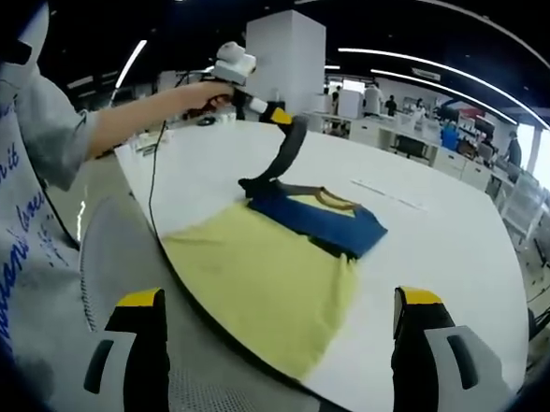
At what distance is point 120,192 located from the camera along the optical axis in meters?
0.568

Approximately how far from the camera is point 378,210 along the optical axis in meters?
0.491

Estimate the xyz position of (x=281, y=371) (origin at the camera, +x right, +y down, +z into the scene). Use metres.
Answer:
(0.006, 0.203, 0.180)

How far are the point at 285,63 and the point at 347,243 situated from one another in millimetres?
3076

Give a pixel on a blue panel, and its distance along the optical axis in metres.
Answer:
[316,219], 0.451 metres

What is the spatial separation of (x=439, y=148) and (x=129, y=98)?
7338mm

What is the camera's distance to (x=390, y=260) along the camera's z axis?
34.1cm

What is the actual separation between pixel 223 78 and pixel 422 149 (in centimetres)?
335.3

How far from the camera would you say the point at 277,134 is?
122.9 centimetres

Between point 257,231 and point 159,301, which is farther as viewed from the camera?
point 257,231

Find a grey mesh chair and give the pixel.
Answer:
(124, 261)

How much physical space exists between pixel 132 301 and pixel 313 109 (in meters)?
3.013

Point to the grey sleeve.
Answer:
[282, 163]

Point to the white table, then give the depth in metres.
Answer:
(442, 251), 0.340 metres

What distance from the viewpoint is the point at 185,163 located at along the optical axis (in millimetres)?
789

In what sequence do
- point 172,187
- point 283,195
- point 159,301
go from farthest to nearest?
point 172,187, point 283,195, point 159,301

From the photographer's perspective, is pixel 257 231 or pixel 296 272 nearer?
pixel 296 272

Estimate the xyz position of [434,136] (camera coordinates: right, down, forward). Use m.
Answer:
(1.905, -0.832, 1.695)

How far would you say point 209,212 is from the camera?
47.6cm

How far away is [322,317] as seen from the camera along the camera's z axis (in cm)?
25.0

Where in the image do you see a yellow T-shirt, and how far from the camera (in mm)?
(265, 279), 312 mm

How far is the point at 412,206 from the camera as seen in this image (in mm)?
510
